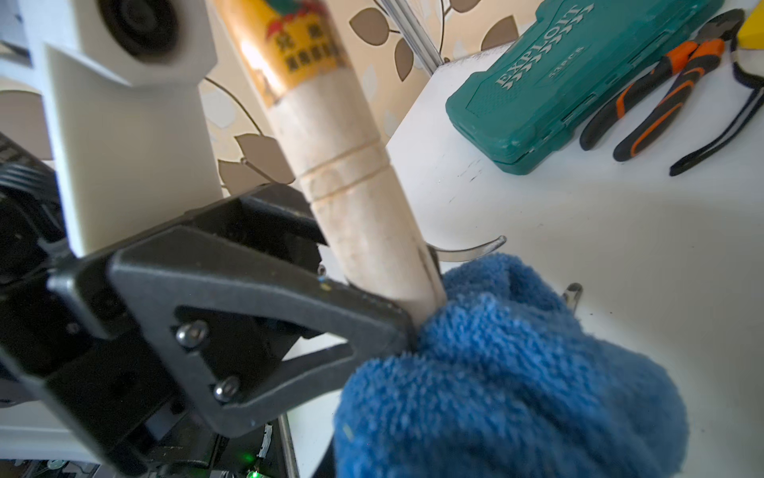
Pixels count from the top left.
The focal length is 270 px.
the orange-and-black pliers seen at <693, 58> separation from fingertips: 36 cm.
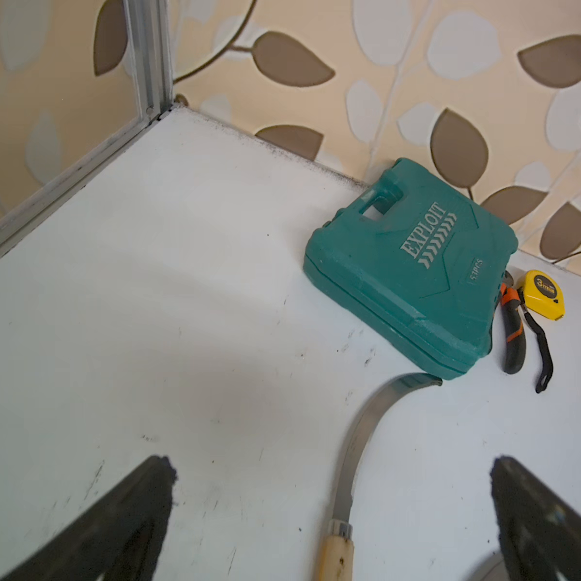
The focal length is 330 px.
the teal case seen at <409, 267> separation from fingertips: 25 cm.
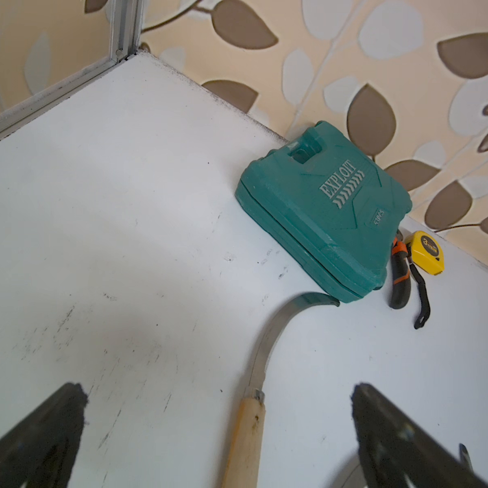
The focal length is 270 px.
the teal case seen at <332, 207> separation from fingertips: 28 cm.
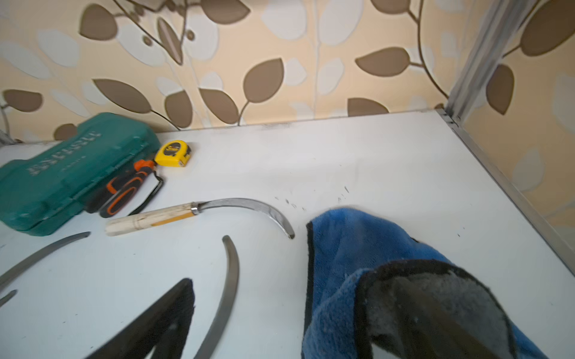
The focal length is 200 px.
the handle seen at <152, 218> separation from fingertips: 32 cm.
